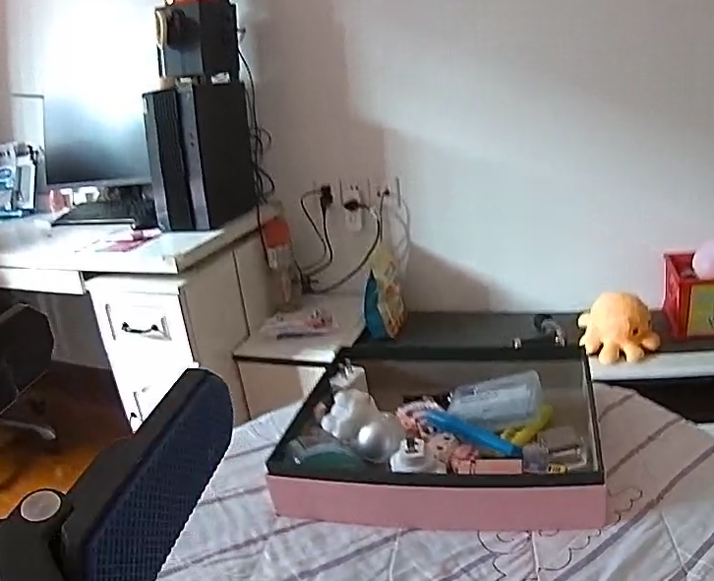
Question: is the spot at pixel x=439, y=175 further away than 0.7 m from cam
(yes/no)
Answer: yes

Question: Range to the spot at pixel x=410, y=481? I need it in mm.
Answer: Depth: 464 mm.

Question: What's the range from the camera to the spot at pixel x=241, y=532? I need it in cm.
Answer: It's about 49.0 cm away.

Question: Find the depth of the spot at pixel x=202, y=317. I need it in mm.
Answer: Approximately 1407 mm.

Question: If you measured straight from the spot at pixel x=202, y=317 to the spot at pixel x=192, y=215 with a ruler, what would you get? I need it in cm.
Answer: 27.5 cm

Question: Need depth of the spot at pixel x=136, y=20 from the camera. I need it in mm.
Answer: The spot at pixel x=136, y=20 sits about 1753 mm away.

